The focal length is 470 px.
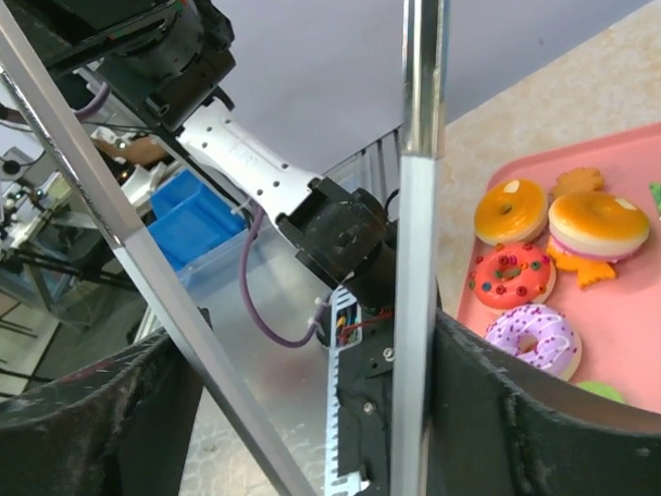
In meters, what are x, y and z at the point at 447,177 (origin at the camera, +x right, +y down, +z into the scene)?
(0.143, -0.086, 0.578)

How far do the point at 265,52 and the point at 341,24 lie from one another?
0.112 meters

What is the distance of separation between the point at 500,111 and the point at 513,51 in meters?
0.114

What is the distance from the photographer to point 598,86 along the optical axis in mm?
503

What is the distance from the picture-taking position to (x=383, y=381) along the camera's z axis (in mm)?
442

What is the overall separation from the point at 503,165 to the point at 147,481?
0.490 metres

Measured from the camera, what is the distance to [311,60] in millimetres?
659

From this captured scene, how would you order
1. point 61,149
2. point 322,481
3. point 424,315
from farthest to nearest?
point 322,481 > point 424,315 > point 61,149

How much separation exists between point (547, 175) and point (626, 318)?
0.588 feet

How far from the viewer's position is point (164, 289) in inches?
4.11

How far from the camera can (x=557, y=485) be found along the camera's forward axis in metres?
0.067

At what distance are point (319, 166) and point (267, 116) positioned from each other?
11.9cm

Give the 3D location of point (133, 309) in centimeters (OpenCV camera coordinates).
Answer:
(-127.1, 39.5, 300.5)

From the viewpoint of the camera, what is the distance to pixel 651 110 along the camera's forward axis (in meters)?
0.439

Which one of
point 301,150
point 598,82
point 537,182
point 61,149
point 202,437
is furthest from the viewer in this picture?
point 301,150

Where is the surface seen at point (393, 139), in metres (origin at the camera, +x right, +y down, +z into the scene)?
(0.094, -0.164, 0.716)

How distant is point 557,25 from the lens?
0.614m

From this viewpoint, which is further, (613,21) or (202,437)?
(613,21)

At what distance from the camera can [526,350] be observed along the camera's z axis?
0.348 m

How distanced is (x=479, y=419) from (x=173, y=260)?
82.5cm

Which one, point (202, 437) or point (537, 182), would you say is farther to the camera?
point (202, 437)

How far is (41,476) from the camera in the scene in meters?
0.062

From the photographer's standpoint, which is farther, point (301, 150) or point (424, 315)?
point (301, 150)
